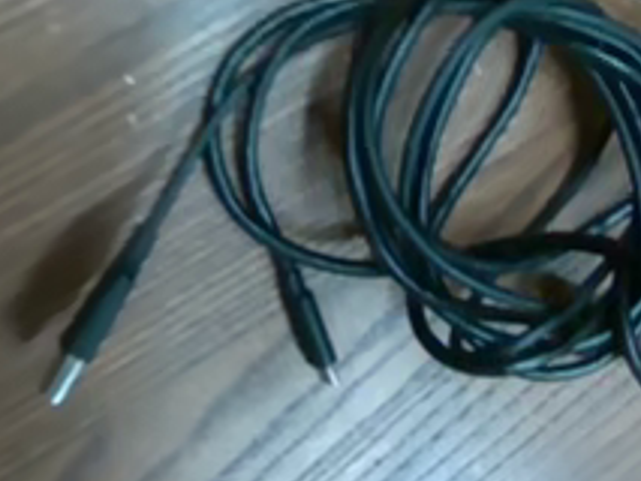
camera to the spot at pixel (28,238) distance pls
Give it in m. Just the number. 0.265
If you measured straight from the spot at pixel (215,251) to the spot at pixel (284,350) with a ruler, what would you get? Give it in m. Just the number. 0.037
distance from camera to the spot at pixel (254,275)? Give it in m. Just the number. 0.281
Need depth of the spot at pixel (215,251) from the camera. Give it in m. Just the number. 0.277
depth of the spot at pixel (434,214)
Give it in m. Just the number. 0.280
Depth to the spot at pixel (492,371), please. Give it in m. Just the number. 0.258
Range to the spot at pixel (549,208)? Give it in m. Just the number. 0.293
